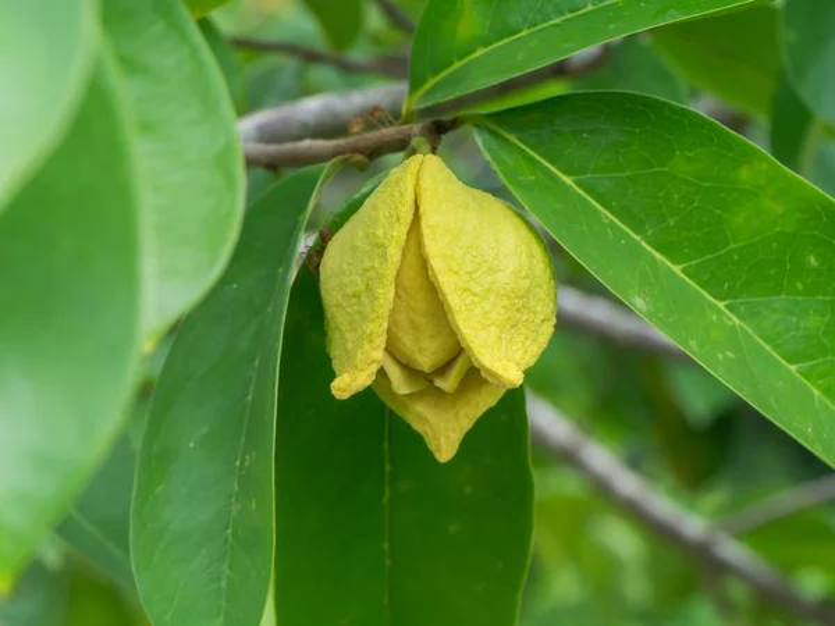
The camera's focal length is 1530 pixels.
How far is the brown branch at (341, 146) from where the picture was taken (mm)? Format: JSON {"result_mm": 177}
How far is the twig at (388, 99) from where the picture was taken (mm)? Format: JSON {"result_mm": 237}
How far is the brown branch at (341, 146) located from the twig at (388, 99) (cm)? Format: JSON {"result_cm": 6.1}
